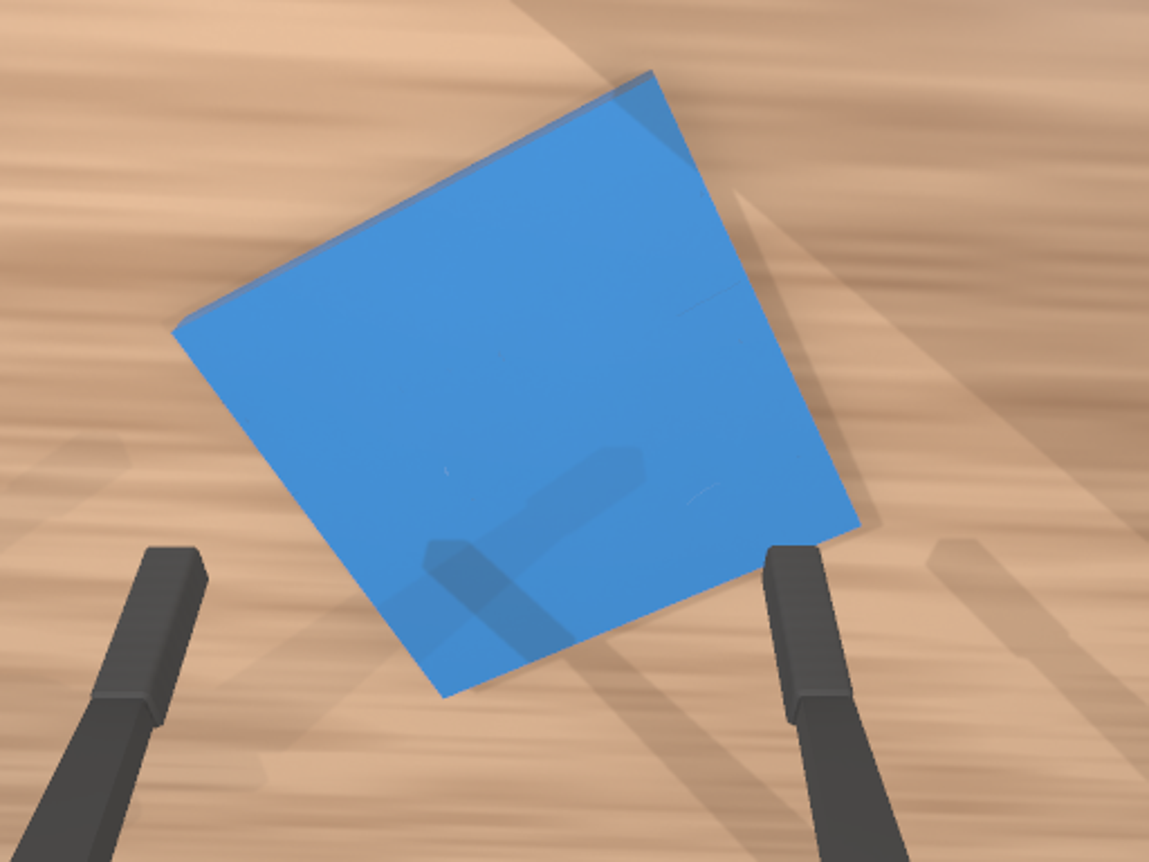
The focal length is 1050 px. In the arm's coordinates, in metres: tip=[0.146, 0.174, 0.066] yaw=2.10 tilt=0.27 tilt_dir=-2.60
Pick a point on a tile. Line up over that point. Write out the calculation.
Tile: pixel (530, 396)
Spot straight below the gripper: (500, 432)
Error right in the picture ≈ 0.005 m
Error up in the picture ≈ 0.006 m
Picture right, in the arm's axes = (cos(yaw), sin(yaw)) = (cos(2.10), sin(2.10)) = (-0.505, 0.863)
Picture up, in the arm's axes = (-sin(yaw), cos(yaw)) = (-0.863, -0.505)
Move = error right × picture right + error up × picture up = 0.005 × (-0.505, 0.863) + 0.006 × (-0.863, -0.505) = (-0.008, 0.001) m
New position = tip + move = (0.146, 0.174) + (-0.008, 0.001) = (0.138, 0.175) m
Distance to move = √((-0.008)² + 0.001²) = 0.008 m
Already lined up (within 0.02 m)? 0.008 < 0.02, so yes
